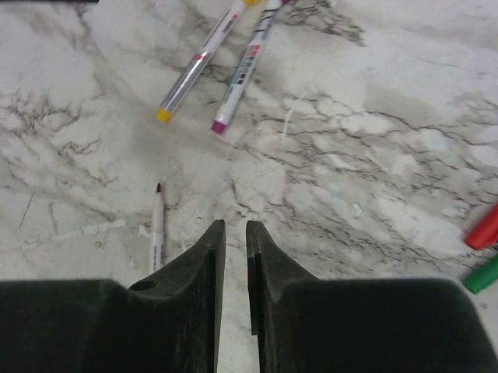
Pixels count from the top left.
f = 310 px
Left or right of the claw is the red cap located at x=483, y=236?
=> Right
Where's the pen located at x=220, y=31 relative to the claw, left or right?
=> Left
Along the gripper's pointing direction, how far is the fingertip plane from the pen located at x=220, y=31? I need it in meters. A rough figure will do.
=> Around 0.14 m
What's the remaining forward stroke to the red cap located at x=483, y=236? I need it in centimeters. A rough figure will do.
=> Around 2 cm
